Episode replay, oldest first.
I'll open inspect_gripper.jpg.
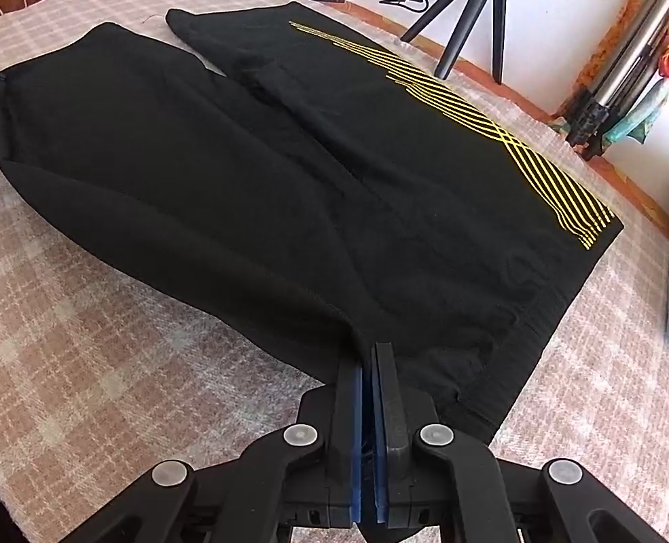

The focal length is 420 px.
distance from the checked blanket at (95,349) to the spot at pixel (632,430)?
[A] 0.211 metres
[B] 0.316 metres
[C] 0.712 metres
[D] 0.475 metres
B
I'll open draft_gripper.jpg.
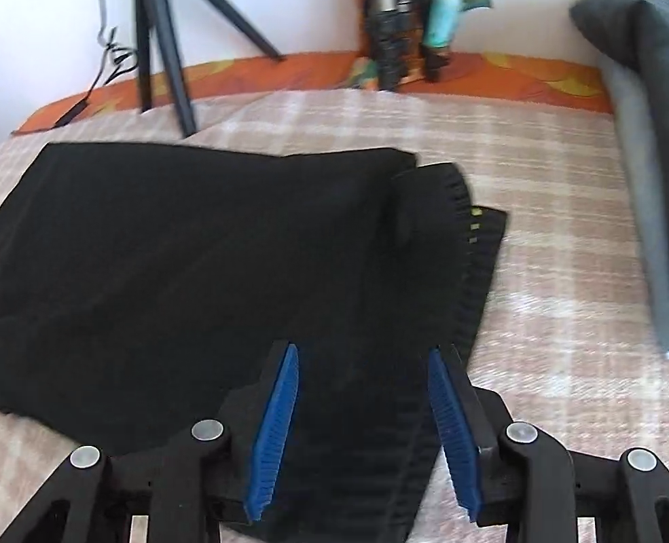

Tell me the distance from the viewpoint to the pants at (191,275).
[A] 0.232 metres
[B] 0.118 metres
A
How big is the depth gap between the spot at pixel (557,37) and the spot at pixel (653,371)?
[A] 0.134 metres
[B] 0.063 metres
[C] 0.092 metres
A
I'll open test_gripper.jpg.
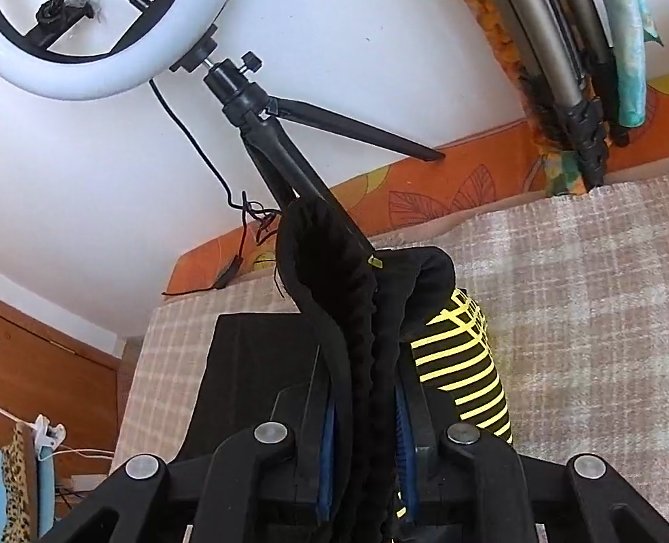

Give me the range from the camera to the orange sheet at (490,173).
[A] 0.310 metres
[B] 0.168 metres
A
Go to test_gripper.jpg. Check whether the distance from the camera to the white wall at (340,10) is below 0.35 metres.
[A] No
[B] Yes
B
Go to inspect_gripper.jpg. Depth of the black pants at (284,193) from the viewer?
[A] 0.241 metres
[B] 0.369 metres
A
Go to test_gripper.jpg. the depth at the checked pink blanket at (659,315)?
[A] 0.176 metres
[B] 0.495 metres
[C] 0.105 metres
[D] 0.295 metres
A
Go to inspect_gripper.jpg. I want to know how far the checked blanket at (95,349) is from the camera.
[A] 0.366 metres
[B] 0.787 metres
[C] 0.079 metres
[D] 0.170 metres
D
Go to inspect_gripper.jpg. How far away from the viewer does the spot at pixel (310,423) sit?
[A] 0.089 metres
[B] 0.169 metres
A
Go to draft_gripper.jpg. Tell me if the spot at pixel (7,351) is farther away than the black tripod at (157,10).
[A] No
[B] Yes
A
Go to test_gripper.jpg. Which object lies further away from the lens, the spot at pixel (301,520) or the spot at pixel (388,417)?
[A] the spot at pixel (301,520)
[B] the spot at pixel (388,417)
B
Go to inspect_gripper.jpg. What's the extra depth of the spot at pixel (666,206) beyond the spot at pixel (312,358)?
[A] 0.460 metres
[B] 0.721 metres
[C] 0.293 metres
C
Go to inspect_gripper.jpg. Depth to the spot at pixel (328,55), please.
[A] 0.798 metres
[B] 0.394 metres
B
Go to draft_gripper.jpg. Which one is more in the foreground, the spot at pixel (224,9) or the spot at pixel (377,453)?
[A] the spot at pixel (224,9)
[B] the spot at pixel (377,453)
B
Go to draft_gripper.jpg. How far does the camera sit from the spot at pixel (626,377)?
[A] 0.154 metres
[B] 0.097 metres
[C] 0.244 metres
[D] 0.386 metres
A
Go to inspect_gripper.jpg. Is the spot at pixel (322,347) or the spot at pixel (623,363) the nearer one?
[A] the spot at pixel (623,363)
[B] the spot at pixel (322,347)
B
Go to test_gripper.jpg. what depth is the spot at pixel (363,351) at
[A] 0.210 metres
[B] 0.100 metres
B
